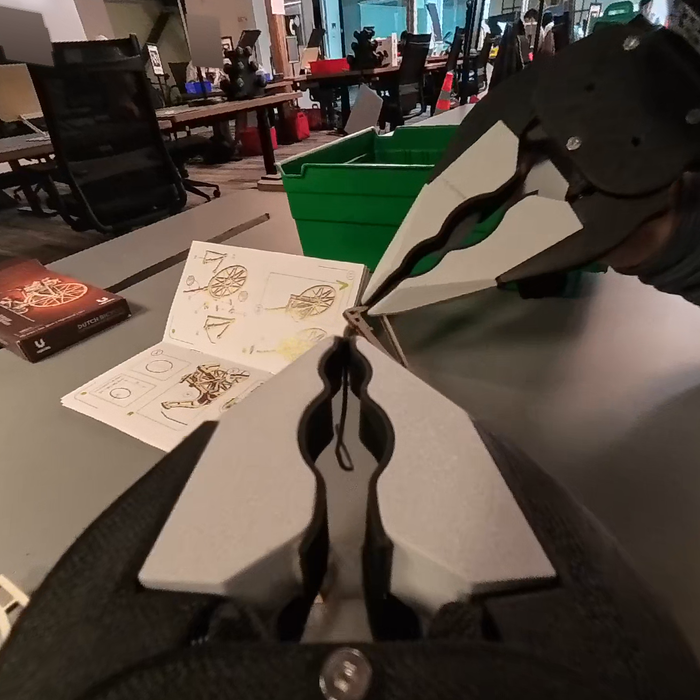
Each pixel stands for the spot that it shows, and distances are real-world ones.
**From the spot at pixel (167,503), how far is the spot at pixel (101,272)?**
about 0.518 m

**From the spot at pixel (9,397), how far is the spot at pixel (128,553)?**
about 0.323 m

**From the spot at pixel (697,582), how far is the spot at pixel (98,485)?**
about 0.283 m

